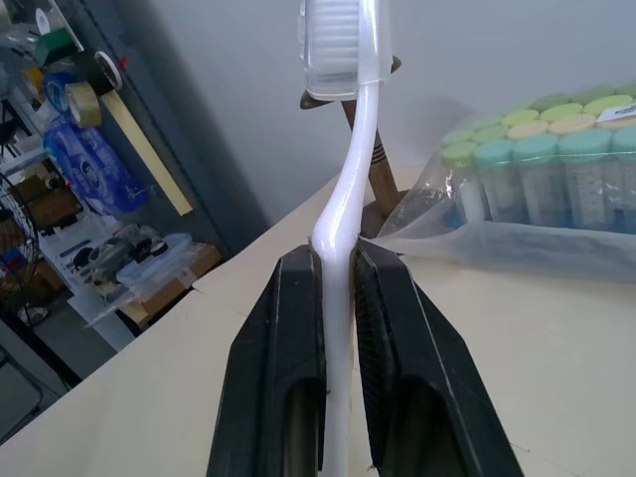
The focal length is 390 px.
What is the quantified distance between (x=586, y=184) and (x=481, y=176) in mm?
86

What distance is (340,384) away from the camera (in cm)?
9.2

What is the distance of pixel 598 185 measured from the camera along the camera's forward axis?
12.22 inches

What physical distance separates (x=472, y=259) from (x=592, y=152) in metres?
0.15

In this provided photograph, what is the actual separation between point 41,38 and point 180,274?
63.5cm

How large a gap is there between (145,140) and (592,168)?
0.92m

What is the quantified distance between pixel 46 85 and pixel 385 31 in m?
1.12

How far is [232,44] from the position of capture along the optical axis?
838mm

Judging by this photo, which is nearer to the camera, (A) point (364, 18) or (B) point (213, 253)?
(A) point (364, 18)

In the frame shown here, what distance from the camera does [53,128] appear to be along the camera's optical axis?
1058 mm

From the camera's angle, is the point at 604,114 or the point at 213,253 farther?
the point at 213,253

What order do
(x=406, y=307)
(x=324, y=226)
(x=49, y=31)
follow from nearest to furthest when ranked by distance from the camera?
(x=406, y=307), (x=324, y=226), (x=49, y=31)

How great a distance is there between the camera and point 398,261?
0.261 ft

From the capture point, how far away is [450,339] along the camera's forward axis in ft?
0.21

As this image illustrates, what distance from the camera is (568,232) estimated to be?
0.34 metres

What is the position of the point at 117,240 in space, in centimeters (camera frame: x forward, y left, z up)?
(123.7, 61.0, -1.1)

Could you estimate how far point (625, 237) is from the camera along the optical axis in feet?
1.02

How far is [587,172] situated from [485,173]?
0.271 ft

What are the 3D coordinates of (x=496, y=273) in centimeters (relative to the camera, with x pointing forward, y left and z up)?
(40.9, -19.4, -3.8)

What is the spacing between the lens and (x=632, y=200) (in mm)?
301

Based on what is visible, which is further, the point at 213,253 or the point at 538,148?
the point at 213,253

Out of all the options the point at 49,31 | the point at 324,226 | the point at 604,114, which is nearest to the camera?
the point at 324,226

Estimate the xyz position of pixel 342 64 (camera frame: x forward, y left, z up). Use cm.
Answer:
(11.9, -0.9, 5.3)
